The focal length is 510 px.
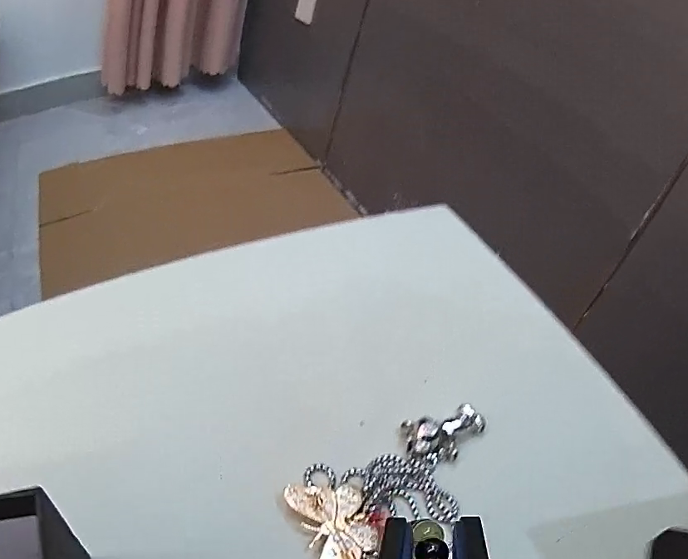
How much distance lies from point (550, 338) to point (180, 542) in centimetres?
22.6

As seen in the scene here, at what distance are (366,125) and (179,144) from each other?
529 mm

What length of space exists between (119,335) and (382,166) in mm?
859

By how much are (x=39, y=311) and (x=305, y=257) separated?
0.504ft

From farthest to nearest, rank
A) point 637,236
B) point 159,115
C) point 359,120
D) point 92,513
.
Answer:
1. point 159,115
2. point 359,120
3. point 637,236
4. point 92,513

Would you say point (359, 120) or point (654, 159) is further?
point (359, 120)

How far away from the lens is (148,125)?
4.426ft

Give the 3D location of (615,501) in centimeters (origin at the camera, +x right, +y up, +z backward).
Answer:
(13.0, -10.3, -20.4)

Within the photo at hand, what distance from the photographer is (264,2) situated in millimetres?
1389

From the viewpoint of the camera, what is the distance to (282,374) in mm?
235

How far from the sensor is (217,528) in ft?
0.57

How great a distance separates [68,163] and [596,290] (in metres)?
1.22

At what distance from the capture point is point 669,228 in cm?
53.3

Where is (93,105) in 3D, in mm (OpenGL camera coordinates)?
(-795, 586, -1424)

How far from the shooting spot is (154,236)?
0.99 m

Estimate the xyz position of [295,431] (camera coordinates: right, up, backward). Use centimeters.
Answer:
(-2.2, -6.4, -21.3)

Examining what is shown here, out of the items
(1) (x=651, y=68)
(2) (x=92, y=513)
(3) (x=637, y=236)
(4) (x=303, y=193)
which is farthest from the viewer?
(4) (x=303, y=193)

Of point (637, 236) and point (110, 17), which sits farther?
point (110, 17)

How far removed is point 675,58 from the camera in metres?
0.48

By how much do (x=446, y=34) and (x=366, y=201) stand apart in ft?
1.37

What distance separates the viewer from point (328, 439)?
21.2 centimetres

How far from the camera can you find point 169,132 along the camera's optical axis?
1329 millimetres

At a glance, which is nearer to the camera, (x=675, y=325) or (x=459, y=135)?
(x=675, y=325)
